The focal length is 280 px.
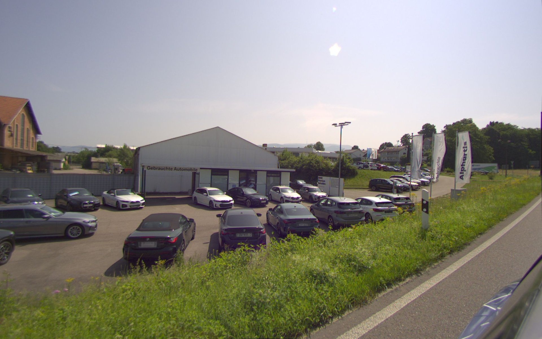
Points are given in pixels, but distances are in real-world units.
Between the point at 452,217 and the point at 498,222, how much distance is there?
1.61m

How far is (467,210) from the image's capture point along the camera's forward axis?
8.37 metres

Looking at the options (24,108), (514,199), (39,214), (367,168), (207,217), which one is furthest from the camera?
(24,108)

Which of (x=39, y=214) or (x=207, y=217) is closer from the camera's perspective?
(x=39, y=214)

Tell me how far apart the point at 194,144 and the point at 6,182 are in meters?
16.6

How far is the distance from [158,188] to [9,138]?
4002 centimetres

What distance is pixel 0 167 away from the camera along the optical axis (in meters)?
44.1

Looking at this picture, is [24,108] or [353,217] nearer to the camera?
[353,217]

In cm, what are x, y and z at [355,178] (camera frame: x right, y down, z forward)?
(1381, 183, 4407)

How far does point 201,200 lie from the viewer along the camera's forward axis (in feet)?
75.3

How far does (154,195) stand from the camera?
28.8 metres

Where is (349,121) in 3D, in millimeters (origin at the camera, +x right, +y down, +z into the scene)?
(7812, -4133, 26552)

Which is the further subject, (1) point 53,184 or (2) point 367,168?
(2) point 367,168

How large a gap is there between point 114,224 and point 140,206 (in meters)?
5.70

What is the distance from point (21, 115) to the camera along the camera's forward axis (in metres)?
55.8

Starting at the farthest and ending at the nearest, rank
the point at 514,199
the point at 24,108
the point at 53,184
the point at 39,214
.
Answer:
the point at 24,108, the point at 53,184, the point at 39,214, the point at 514,199

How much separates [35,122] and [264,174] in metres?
60.7

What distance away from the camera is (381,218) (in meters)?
15.9

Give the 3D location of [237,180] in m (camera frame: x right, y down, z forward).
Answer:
(-3.00, 1.37, 28.11)

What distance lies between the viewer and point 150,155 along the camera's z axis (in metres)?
30.7

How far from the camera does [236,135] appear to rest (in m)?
35.0

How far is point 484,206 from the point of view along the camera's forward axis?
9229 mm

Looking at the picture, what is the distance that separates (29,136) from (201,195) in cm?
5930
